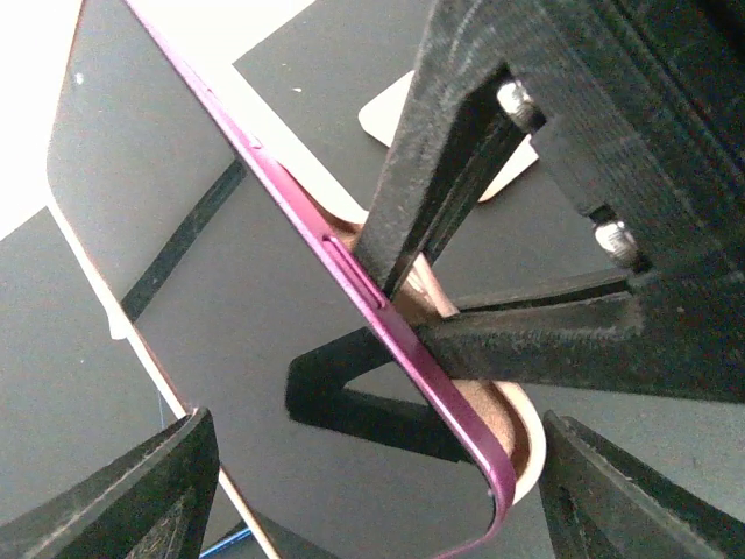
Question: Which way and how far, horizontally and vertically, to line the fingers up with the pink phone case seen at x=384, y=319?
Answer: Right: 1 millimeter, up: 29 millimeters.

Question: Which way and how far, horizontally and vertically, to line the fingers up with the pink-rimmed phone?
Answer: Left: 74 millimeters, up: 61 millimeters.

Question: How far should the end effector advance along its axis to be level with the pink-rimmed phone?
Answer: 54 millimeters.

Question: If I'm looking through this camera, how far away is the pink phone case?
Answer: 85 millimeters.

